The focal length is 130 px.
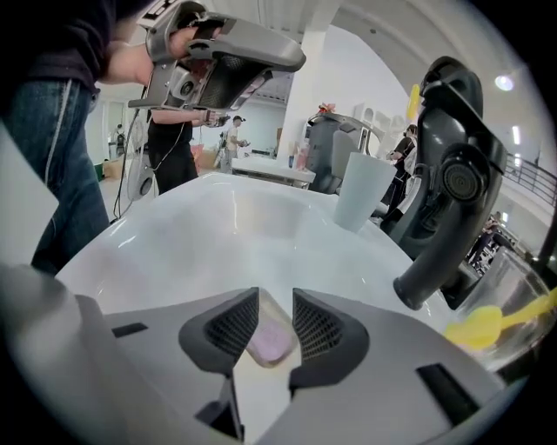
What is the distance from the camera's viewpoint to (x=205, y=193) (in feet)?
0.801

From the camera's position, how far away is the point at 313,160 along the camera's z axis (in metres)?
1.134

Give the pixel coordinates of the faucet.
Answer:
(444, 190)

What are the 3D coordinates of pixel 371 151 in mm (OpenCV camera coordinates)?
(900, -694, 990)

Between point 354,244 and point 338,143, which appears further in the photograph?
point 338,143

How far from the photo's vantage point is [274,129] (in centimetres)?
373.7

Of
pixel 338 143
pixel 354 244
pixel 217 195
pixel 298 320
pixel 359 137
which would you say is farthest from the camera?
pixel 359 137

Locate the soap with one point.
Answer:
(269, 337)

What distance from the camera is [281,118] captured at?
3.569 m

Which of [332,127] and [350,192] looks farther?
[332,127]

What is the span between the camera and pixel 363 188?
174 millimetres

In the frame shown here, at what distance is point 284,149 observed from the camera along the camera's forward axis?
1387mm

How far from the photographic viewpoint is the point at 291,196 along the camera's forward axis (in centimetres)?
31.6

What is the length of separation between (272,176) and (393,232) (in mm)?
626

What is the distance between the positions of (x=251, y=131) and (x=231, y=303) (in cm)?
484.6

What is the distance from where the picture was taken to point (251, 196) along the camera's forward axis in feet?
0.971

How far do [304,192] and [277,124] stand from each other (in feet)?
15.002

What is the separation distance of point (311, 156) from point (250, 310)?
132.4 cm

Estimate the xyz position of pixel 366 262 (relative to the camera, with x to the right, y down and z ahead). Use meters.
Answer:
(0.125, 0.052, 0.157)
